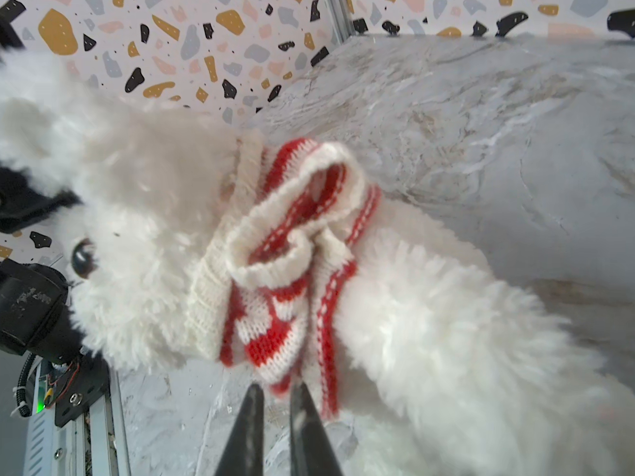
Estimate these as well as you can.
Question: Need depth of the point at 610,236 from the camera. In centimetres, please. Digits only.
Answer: 29.8

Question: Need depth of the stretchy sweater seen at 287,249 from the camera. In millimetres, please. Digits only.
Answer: 110

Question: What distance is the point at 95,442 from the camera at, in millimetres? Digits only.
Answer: 343

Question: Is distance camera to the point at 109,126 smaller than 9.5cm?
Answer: yes

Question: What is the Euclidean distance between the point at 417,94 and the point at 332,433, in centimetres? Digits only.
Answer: 45.2

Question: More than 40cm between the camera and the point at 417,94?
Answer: yes

